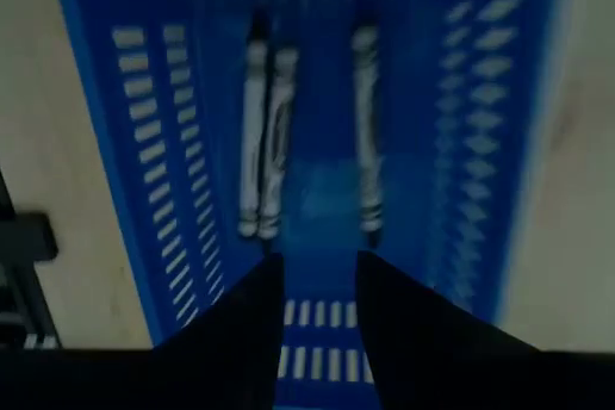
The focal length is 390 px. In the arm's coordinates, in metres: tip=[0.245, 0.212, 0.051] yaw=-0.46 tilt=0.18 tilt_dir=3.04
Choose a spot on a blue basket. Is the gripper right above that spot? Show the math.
Blue basket: at (157, 32)
Spot straight below the gripper: (332, 183)
Offset right in the image ≈ -0.059 m
Offset up in the image ≈ 0.058 m
Image right, in the arm's axes = (cos(yaw), sin(yaw)) = (cos(-0.46), sin(-0.46)) = (0.896, -0.444)
Image up, in the arm's axes = (-sin(yaw), cos(yaw)) = (0.444, 0.896)
Move = offset right × image right + offset up × image up = -0.059 × (0.896, -0.444) + 0.058 × (0.444, 0.896) = (-0.027, 0.078) m
Goal = tip + move = (0.245, 0.212) + (-0.027, 0.078) = (0.218, 0.290) m
Length of the move = √((-0.027)² + 0.078²) = 0.083 m
Lined up (within 0.02 m)? 0.083 ≥ 0.02, so no
